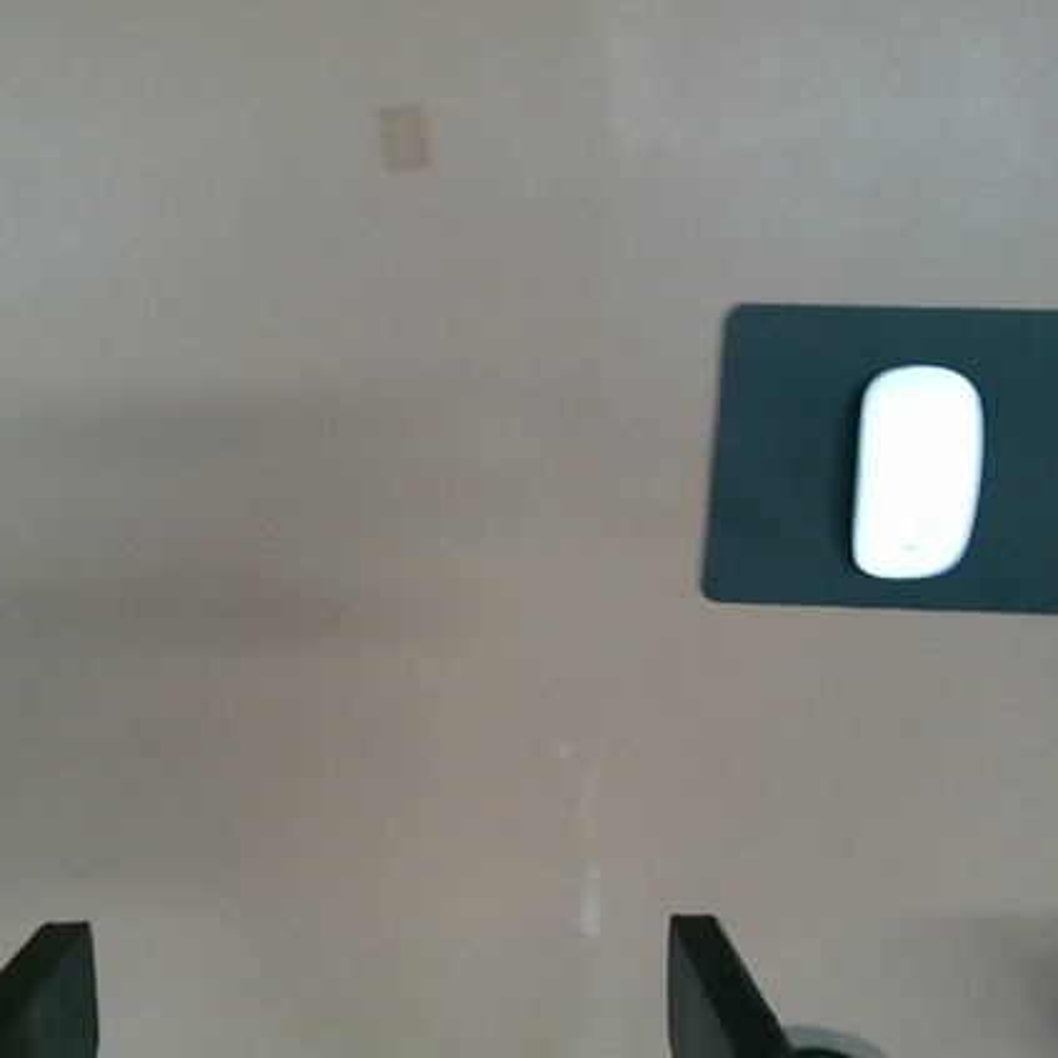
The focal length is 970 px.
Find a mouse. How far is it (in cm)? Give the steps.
Pixel: (921, 421)
Endpoints: (912, 578), (925, 366)
Apparent span = √((925 − 912)² + (578 − 366)²) = 212 px
True span ≈ 11.1 cm
Distance = focal length × true span ÷ apparent span = 970 × 11.1 ÷ 212 = 50.8 cm
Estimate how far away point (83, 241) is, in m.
0.511
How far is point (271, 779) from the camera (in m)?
0.606
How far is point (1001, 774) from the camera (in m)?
0.567
